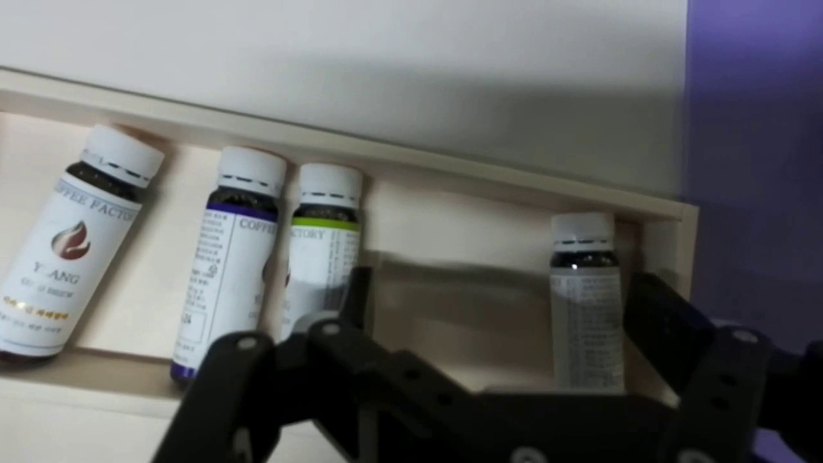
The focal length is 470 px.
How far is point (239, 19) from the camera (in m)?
0.177
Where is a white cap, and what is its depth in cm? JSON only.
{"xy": [118, 155], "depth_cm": 15.1}
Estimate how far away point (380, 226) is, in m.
0.178
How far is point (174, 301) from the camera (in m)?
0.170
